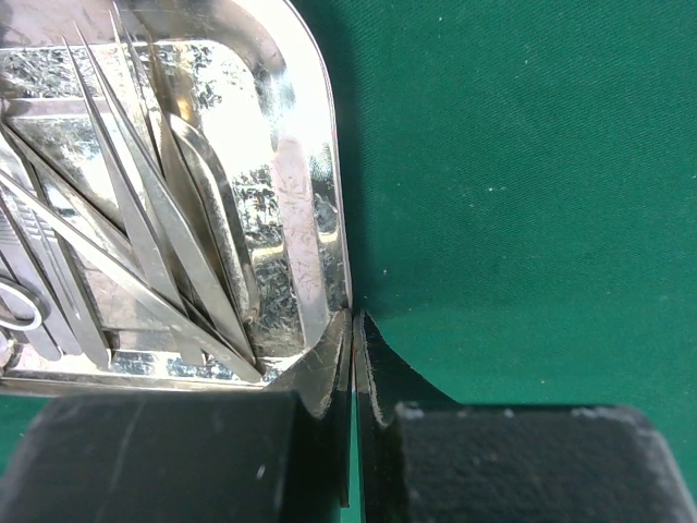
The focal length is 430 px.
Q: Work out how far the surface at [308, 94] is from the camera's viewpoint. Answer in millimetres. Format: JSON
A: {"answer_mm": 105}
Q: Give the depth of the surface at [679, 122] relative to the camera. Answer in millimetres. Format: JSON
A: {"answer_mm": 102}
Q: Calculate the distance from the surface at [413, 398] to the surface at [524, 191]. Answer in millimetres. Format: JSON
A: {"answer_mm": 99}
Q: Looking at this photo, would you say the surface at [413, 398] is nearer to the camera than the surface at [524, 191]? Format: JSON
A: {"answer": true}
